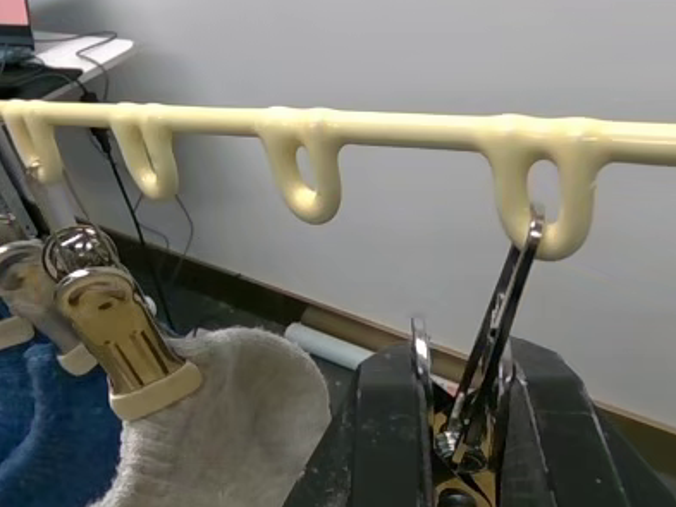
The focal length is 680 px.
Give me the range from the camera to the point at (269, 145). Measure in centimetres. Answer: Approximately 11 cm.
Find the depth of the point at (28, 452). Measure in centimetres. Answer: Maybe 18 cm.
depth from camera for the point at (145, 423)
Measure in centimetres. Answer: Somewhere near 15 cm.
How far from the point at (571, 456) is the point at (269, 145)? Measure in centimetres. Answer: Straight line: 6 cm.
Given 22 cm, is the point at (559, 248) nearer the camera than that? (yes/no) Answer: Yes.
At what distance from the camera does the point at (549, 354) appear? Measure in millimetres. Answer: 86 mm or so.
